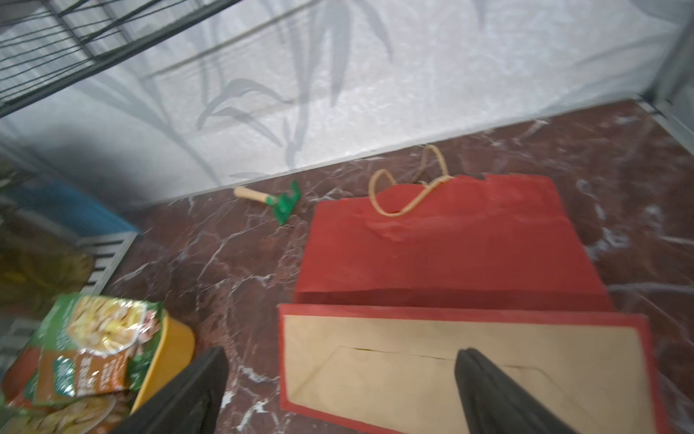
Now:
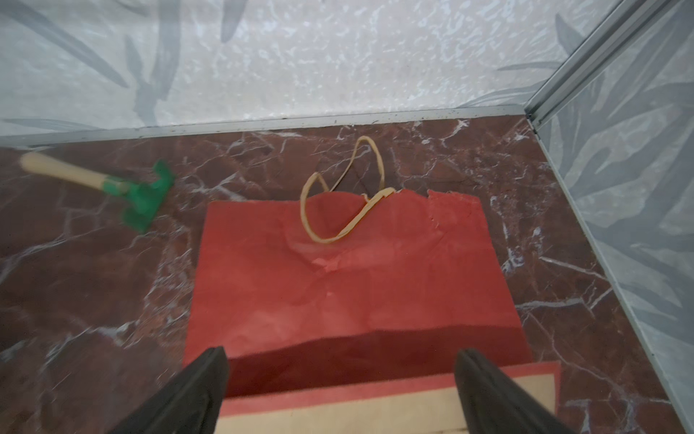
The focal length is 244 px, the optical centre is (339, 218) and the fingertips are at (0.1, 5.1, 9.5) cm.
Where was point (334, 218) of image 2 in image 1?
[399, 201]
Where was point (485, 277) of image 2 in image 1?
[557, 247]
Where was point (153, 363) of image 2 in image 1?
[279, 298]
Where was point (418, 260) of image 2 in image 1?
[477, 233]
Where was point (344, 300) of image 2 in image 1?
[406, 262]
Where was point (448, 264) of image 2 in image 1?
[511, 236]
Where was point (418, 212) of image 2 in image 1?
[476, 193]
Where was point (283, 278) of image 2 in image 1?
[360, 245]
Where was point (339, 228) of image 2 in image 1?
[401, 207]
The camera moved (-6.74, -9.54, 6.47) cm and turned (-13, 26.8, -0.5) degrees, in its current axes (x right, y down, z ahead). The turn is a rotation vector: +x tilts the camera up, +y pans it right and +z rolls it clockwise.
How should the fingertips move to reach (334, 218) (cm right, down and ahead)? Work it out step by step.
Match in image 1: (399, 201)
Lens distortion: small
Corrected for the turn = (399, 201) rotated by (13, -26.8, 0.5) degrees = (283, 143)
Shift in y = 143 - 218 = -75 px
Pixels from centre = 143 - 218 = -75 px
Depth = (focal length · move down - pixels from centre · move ahead) / shift = (244 · (-9.54) - (-75) · 6.47) / (-75) = (-2327.76 - (-485.25)) / (-75) = -1842.51 / (-75) = 24.6 cm
Right of the camera = (x - centre x) · depth / focal length = (334 - 339) · 24.6 / 244 = -0.5 cm
Down from the camera = (y - centre y) · depth / focal length = (218 - 218) · 24.6 / 244 = 0.0 cm
From the fingertips = (right, down, depth) - fingertips = (-0.5, 0.0, 24.6) - (0.1, 5.1, 9.5) = (-0.6, -5.1, 15.1) cm
If I closed now, would that point be between the fingertips? no
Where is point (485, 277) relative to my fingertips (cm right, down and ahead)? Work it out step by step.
Match in image 1: (557, 247)
Lens distortion: small
Corrected for the turn = (557, 247) rotated by (13, -26.8, 0.5) degrees = (404, 191)
Shift in y = 191 - 277 = -86 px
Pixels from centre = 191 - 218 = -27 px
Depth = (focal length · move down - pixels from centre · move ahead) / shift = (244 · (-9.54) - (-27) · 6.47) / (-86) = (-2327.76 - (-174.69)) / (-86) = -2153.07 / (-86) = 25.0 cm
Right of the camera ≈ 15.0 cm
Down from the camera ≈ 5.6 cm
From the fingertips = (right, down, depth) - fingertips = (15.0, 5.6, 25.0) - (0.1, 5.1, 9.5) = (14.9, 0.5, 15.5) cm
If I closed now, would that point be between the fingertips? no
